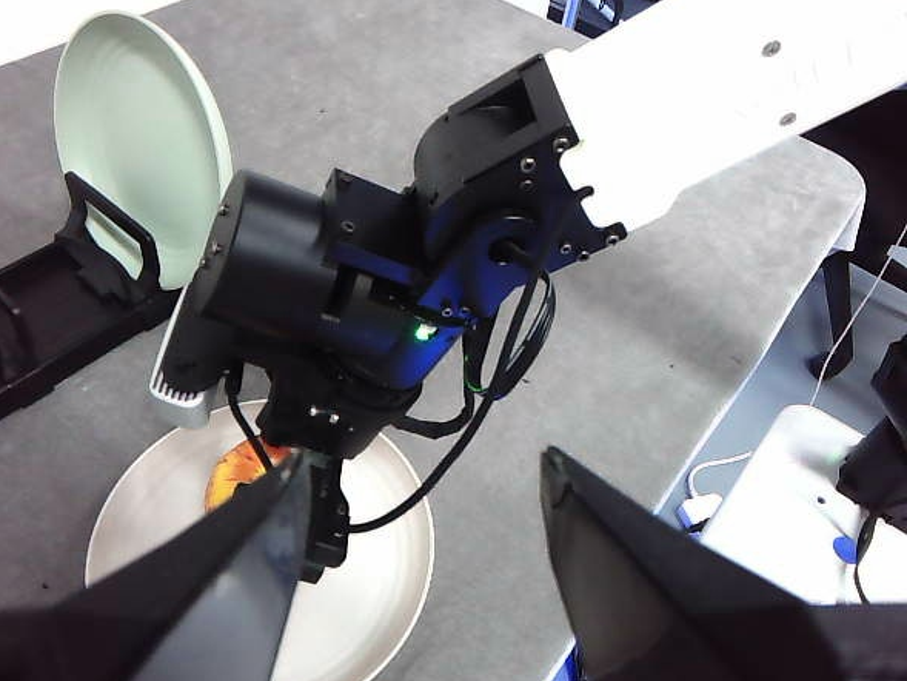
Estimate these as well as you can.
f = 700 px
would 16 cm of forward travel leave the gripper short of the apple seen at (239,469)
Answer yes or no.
Yes
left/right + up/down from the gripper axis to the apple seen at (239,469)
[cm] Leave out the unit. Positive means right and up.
[-11.5, -16.1]
